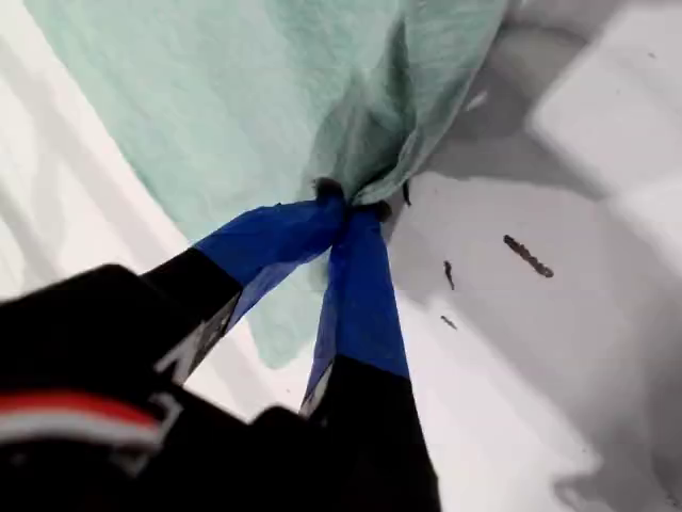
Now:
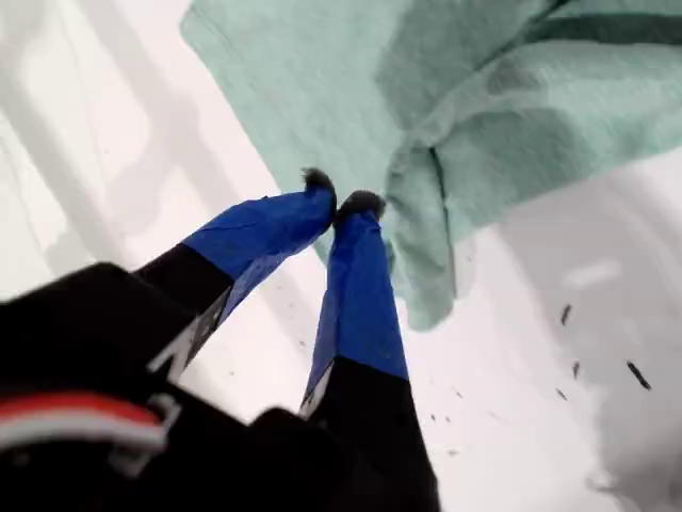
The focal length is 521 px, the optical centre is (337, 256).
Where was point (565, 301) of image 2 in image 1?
[443, 251]
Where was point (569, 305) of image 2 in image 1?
[450, 257]
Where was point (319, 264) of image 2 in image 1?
hidden
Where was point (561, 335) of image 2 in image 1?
[454, 305]
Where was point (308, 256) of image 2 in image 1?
hidden
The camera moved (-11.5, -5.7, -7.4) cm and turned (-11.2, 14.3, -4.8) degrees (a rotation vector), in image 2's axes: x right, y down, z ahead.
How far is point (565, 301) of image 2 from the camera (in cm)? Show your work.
Same point in image 1: (443, 251)
Lens distortion: small
Corrected for the turn = (443, 251) rotated by (11.2, -14.3, 4.8) degrees = (316, 152)
Parallax in x = 316 - 565 = -249 px
Pixels from centre = 316 - 337 = -21 px
Depth = (focal length * move right - pixels from centre * move ahead) / parallax = (521 * (-11.5) - (-21) * (-7.4)) / (-249) = (-5991.5 - 155.4) / (-249) = -6146.9 / (-249) = 24.7 cm
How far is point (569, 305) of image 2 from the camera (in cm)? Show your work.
Same point in image 1: (450, 257)
Lens distortion: small
Corrected for the turn = (450, 257) rotated by (11.2, -14.3, 4.8) degrees = (323, 159)
Parallax in x = 323 - 569 = -246 px
Pixels from centre = 323 - 337 = -14 px
Depth = (focal length * move right - pixels from centre * move ahead) / parallax = (521 * (-11.5) - (-14) * (-7.4)) / (-246) = (-5991.5 - 103.6) / (-246) = -6095.1 / (-246) = 24.8 cm
